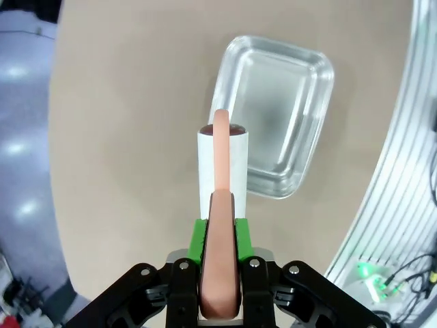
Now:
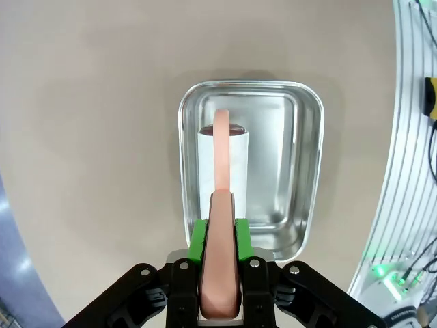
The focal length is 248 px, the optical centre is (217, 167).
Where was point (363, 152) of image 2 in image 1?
[363, 130]
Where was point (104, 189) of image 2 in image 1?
[142, 113]
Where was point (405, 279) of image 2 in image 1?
[386, 285]
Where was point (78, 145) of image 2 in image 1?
[131, 72]
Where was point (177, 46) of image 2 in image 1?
[231, 13]
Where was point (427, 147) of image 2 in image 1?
[429, 161]
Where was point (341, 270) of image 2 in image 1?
[326, 240]
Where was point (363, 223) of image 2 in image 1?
[354, 197]
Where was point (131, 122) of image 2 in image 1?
[181, 62]
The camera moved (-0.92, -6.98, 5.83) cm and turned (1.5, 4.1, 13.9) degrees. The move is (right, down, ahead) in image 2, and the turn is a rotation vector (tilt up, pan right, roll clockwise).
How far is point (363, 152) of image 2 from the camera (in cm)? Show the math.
Match in image 1: (363, 130)
Lens distortion: too large to triangulate
Depth by eye ~ 26.1 cm
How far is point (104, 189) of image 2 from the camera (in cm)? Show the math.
Match in image 1: (142, 113)
Lens distortion: too large to triangulate
Depth by eye ~ 30.1 cm
